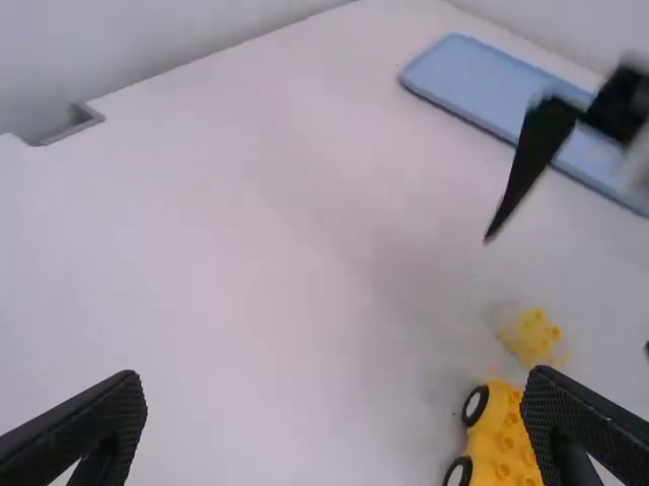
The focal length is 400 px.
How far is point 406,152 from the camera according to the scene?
43.5cm

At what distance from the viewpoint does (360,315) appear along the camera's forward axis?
0.943 feet

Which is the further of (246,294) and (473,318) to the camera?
(473,318)

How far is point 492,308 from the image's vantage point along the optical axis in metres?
0.32

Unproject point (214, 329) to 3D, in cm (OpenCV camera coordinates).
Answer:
(-7.6, 5.3, 25.5)

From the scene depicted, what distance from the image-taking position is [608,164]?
510 millimetres

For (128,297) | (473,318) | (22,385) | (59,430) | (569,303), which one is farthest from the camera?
(569,303)

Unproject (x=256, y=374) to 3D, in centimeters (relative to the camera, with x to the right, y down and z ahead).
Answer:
(-4.8, 7.8, 24.3)

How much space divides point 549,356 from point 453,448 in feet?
0.39

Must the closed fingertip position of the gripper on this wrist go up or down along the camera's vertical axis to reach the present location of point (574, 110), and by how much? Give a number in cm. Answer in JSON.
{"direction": "up", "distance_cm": 9.8}

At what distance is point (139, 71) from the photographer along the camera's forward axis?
0.42 m

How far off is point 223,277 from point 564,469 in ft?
0.78

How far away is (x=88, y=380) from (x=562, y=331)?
342 mm

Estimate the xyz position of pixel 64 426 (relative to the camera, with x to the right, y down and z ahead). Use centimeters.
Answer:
(-4.6, 3.1, 6.7)

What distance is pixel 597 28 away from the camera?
2.337 feet

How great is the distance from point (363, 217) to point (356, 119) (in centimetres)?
15.5

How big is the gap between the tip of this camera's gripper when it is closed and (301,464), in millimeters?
151

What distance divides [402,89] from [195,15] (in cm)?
26.7

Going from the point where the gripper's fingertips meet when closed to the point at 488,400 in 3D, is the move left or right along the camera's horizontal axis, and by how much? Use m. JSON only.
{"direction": "right", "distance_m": 0.093}

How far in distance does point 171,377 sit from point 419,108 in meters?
0.43

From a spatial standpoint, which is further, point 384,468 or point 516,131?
point 516,131

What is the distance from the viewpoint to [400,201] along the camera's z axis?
379mm

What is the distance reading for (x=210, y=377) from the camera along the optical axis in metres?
0.23

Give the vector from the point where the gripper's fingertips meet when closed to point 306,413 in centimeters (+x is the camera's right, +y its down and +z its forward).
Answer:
(-1.6, 6.5, 14.1)

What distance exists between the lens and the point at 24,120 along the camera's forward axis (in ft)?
1.14

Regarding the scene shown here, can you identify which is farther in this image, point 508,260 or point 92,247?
point 508,260

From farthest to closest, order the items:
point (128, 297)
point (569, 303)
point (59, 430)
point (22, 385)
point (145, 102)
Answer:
point (145, 102) > point (569, 303) > point (128, 297) > point (22, 385) > point (59, 430)
